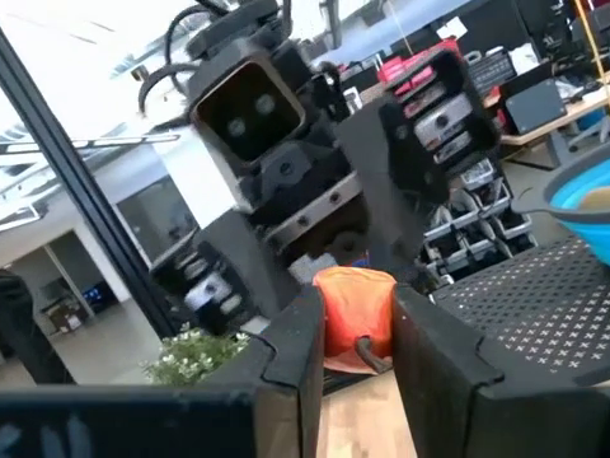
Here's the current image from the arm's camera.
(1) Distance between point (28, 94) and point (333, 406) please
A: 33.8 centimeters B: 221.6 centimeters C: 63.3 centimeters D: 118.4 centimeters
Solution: C: 63.3 centimeters
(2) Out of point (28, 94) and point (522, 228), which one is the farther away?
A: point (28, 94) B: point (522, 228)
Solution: B: point (522, 228)
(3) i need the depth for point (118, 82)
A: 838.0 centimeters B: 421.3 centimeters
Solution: B: 421.3 centimeters
